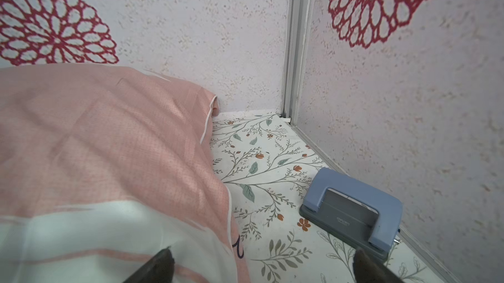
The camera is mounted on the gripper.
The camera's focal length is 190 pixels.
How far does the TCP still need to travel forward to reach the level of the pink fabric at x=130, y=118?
approximately 11.1 centimetres

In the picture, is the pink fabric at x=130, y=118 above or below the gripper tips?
above

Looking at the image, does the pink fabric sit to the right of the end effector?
no

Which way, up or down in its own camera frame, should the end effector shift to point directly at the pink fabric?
up

